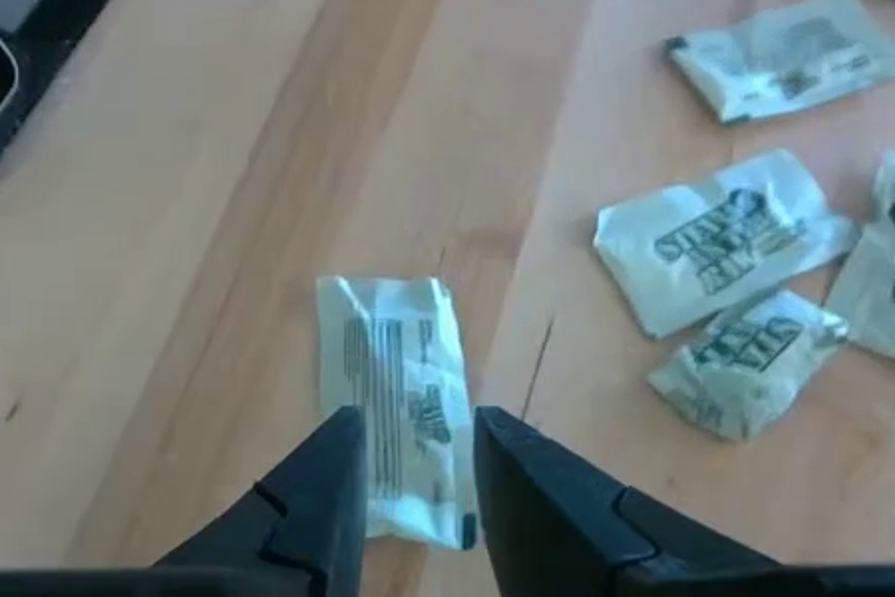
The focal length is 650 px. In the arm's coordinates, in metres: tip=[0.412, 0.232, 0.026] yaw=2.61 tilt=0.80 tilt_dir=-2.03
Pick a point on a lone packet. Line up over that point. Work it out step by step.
Lone packet: at (392, 406)
Going straight down, the gripper lands at: (432, 479)
Gap right in the image ≈ -0.008 m
Gap up in the image ≈ 0.015 m
Image right, in the arm's axes = (cos(yaw), sin(yaw)) = (cos(2.61), sin(2.61)) = (-0.862, 0.507)
Image up, in the arm's axes = (-sin(yaw), cos(yaw)) = (-0.507, -0.862)
Move = gap right * image right + gap up * image up = -0.008 * (-0.862, 0.507) + 0.015 * (-0.507, -0.862) = (-0.001, -0.017) m
Goal = tip + move = (0.412, 0.232) + (-0.001, -0.017) = (0.411, 0.215) m
Distance to move = sqrt((-0.001)^2 + (-0.017)^2) = 0.017 m
Lined up already (within 0.02 m)? 0.017 < 0.02, so yes
